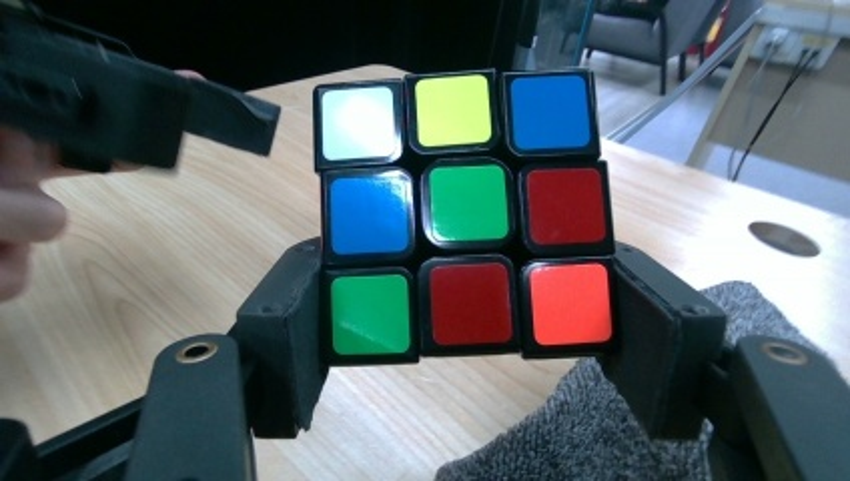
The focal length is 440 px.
hey, quick one: if someone slid the grey fuzzy cloth at column 580, row 439 over to the scrambled puzzle cube at column 468, row 235, would it be getting closer to the camera or farther from it?
=> Closer
Which direction in the image, down or up, should the grey fuzzy cloth at column 580, row 439 be moved toward the scrambled puzzle cube at column 468, row 235?
=> Up
camera fixed. does the grey fuzzy cloth at column 580, row 439 move left or right to get centred horizontally?
=> Left
